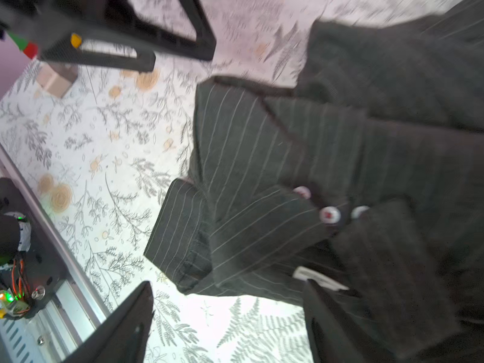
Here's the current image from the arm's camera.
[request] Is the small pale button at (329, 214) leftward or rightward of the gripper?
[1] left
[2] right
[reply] 2
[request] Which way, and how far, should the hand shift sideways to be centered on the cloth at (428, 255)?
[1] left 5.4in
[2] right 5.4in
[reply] 2
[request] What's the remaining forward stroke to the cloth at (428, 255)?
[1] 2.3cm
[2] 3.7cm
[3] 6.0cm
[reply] 2
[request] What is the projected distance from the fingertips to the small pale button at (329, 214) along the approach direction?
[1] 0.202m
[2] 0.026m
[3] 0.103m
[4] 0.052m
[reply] 4
